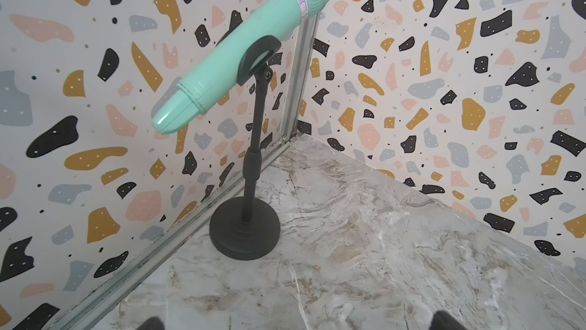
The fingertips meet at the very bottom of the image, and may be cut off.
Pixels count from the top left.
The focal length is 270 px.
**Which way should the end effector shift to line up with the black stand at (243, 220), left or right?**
left

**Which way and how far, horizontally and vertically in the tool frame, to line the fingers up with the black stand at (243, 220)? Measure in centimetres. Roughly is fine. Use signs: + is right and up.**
-8, -16

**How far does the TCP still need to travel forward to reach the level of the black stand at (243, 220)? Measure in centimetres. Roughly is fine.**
29

